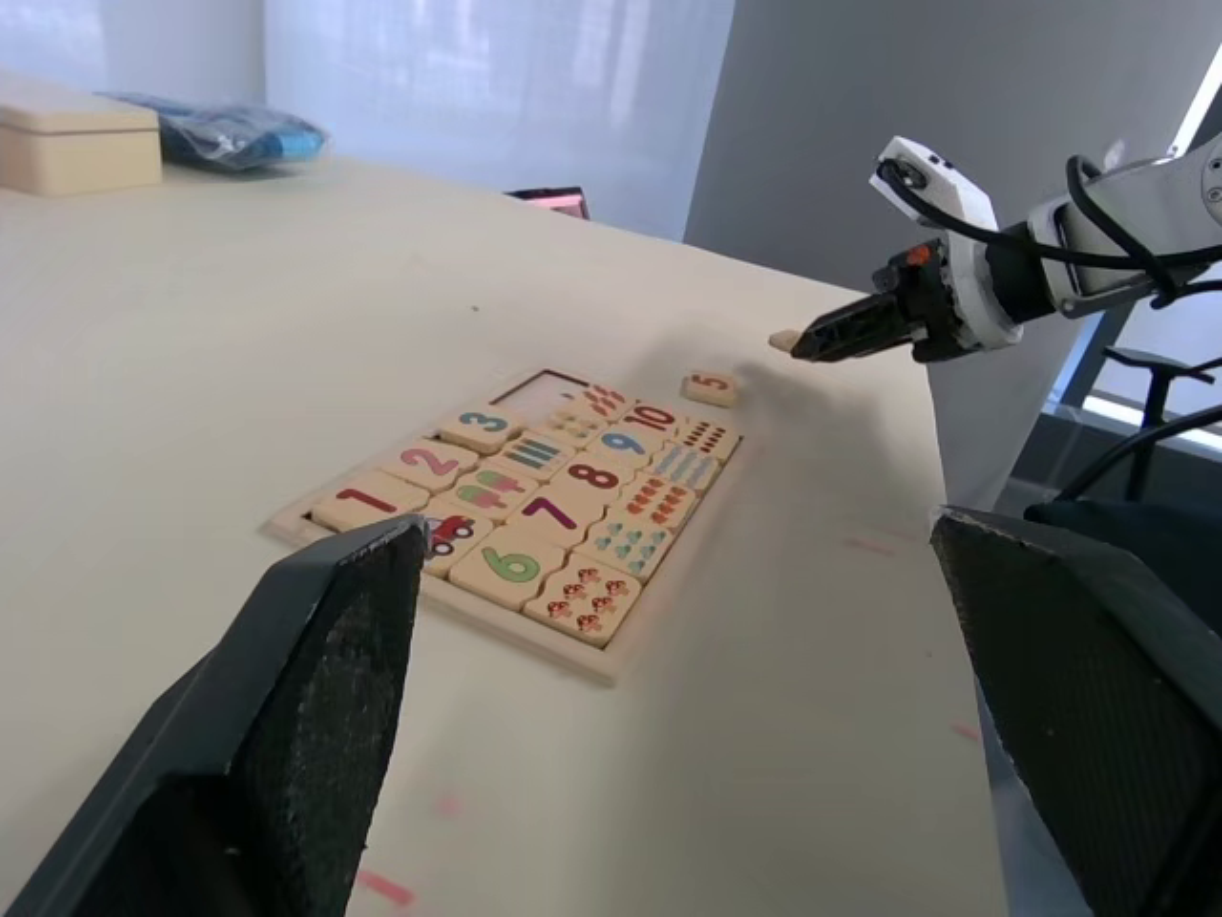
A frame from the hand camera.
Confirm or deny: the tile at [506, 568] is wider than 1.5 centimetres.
Yes
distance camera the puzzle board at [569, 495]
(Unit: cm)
Approx. 29.2 centimetres
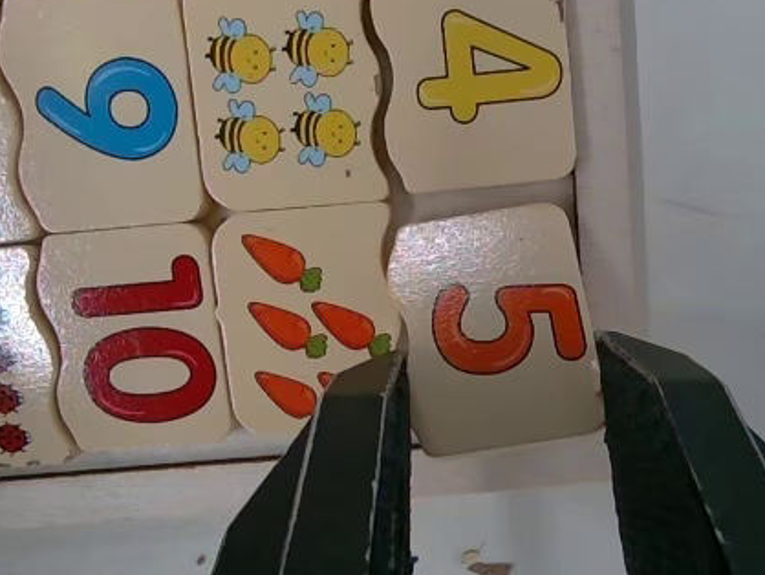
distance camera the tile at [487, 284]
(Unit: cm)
Approx. 10.4 centimetres
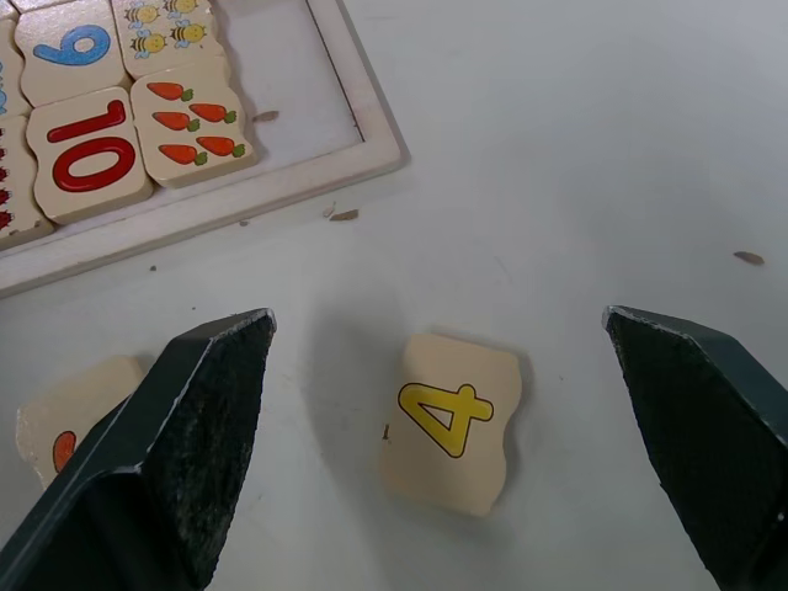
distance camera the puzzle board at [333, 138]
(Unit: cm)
Approx. 13.6 centimetres
